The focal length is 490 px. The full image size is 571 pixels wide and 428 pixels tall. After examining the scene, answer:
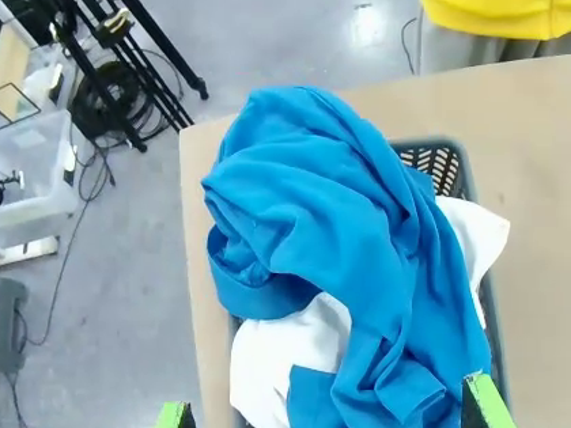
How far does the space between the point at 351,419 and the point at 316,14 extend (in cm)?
177.6

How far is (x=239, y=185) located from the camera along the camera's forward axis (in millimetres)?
355

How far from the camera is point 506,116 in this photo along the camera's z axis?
0.561 metres

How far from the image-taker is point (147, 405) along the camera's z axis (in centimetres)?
139.6

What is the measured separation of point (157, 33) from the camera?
1393 mm

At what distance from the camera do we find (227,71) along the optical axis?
1.795 metres

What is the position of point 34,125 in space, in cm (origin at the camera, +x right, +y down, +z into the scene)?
(-99.0, -35.8, 175.0)

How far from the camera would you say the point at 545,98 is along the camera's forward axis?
1.835 ft

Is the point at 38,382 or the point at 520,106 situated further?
the point at 38,382

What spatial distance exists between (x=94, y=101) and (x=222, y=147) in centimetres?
168.0

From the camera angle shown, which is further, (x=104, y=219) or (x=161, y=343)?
(x=104, y=219)

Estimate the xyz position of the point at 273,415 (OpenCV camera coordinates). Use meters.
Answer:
(-0.012, 0.161, 0.374)

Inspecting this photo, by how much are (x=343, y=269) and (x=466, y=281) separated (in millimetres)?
114

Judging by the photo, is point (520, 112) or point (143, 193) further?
point (143, 193)

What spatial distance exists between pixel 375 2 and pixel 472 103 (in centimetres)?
140.6

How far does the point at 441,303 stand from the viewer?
0.353m

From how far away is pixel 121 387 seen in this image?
4.705ft

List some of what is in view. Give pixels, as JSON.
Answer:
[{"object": "tops", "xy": [339, 317]}]
